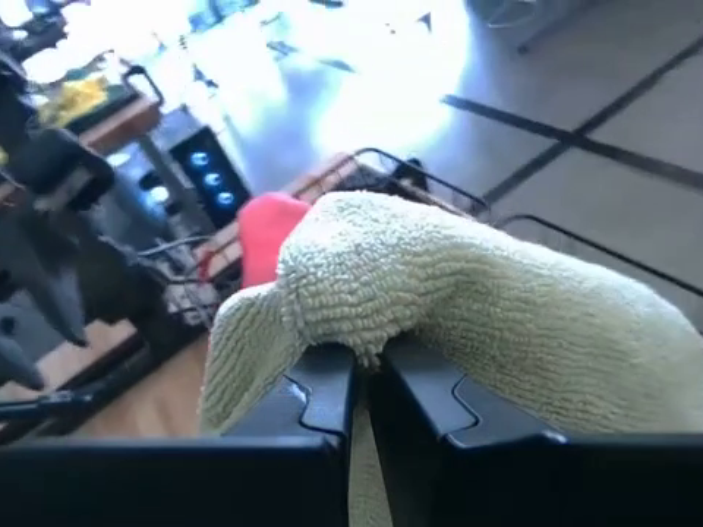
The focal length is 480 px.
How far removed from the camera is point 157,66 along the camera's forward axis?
3.960m

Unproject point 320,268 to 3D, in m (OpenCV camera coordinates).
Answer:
(-0.007, 0.001, 0.099)

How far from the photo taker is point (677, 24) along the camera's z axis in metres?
2.134

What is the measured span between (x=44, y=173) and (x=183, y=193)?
1.508 meters

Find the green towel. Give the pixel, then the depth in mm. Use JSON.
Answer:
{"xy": [361, 330], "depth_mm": 92}

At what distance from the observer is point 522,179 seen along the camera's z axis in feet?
5.988

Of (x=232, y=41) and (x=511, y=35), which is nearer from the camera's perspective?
(x=511, y=35)

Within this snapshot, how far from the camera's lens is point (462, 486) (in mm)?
56

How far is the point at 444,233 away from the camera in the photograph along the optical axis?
11.0 cm

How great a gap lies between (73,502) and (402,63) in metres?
3.100

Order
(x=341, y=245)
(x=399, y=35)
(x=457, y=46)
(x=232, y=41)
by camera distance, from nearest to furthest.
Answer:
1. (x=341, y=245)
2. (x=457, y=46)
3. (x=399, y=35)
4. (x=232, y=41)

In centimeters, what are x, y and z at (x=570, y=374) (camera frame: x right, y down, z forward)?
(5.0, 2.5, 11.3)

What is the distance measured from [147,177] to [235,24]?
8.124 ft

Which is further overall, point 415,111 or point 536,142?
point 415,111

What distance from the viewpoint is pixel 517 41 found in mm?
2532

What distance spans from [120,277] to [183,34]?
4.163m

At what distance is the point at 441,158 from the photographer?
210.4 cm

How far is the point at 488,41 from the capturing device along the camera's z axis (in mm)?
2655
